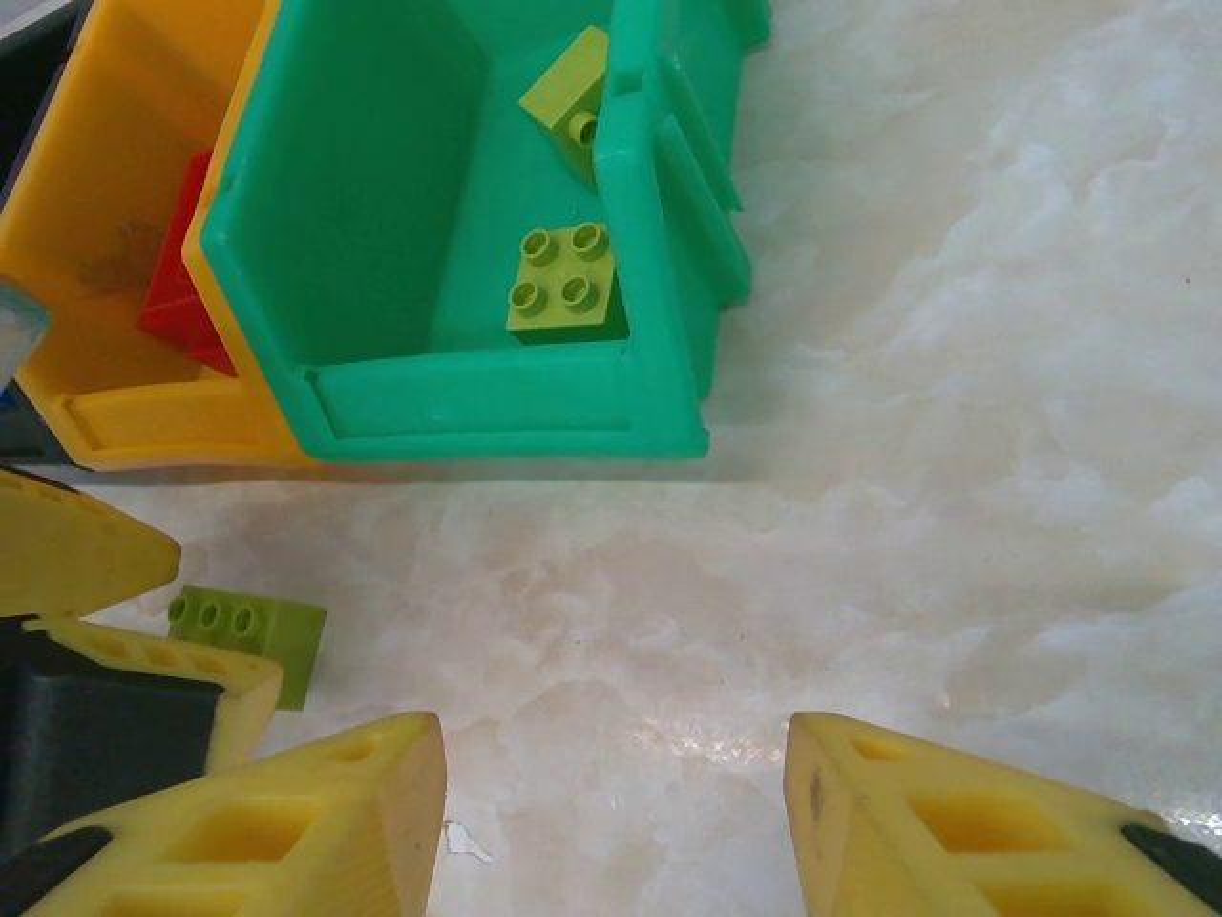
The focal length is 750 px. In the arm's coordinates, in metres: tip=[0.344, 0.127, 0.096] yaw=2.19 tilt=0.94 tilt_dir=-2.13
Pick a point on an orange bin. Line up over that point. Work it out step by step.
Orange bin: at (159, 71)
Where the gripper would land: (794, 761)
Offset right in the picture ≈ -0.204 m
Offset up in the picture ≈ 0.248 m
Picture right, in the arm's axes = (cos(yaw), sin(yaw)) = (cos(2.19), sin(2.19)) = (-0.580, 0.814)
Picture up, in the arm's axes = (-sin(yaw), cos(yaw)) = (-0.814, -0.580)
Move = offset right × picture right + offset up × picture up = -0.204 × (-0.580, 0.814) + 0.248 × (-0.814, -0.580) = (-0.084, -0.310) m
Goal = tip + move = (0.344, 0.127) + (-0.084, -0.310) = (0.260, -0.183) m
Distance to move = √((-0.084)² + (-0.310)²) = 0.321 m
Already lined up (within 0.02 m)? 0.321 ≥ 0.02, so no
